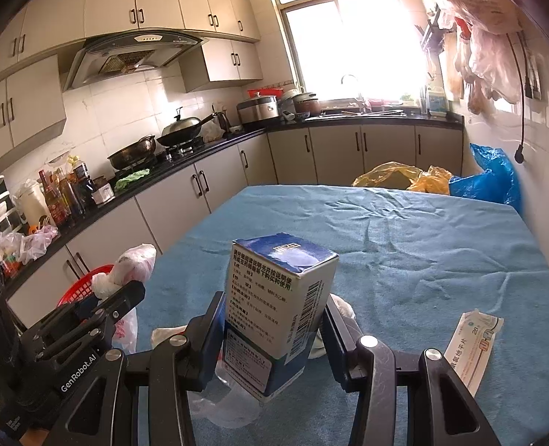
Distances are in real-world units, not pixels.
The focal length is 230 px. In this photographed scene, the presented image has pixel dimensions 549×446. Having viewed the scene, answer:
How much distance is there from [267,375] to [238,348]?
0.018 meters

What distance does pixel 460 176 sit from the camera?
1066 mm

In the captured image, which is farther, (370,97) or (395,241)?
(370,97)

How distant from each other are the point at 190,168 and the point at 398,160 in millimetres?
1273

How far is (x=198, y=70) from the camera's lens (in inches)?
55.11

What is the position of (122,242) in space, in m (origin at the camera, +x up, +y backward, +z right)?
(-0.074, -0.832, -0.672)

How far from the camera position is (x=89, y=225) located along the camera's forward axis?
0.690 meters

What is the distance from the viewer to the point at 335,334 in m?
0.081

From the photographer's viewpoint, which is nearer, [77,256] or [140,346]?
[140,346]

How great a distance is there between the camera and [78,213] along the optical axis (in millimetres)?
700

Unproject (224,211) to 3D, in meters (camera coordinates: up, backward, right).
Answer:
(0.026, -0.506, -0.114)

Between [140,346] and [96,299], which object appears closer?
[96,299]

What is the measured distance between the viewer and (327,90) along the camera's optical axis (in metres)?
1.819

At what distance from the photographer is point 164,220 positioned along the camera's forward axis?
3.360 ft

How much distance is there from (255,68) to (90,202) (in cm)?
188.0

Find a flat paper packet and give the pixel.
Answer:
(474,338)

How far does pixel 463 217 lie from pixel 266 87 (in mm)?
2199

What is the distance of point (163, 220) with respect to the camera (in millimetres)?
1020
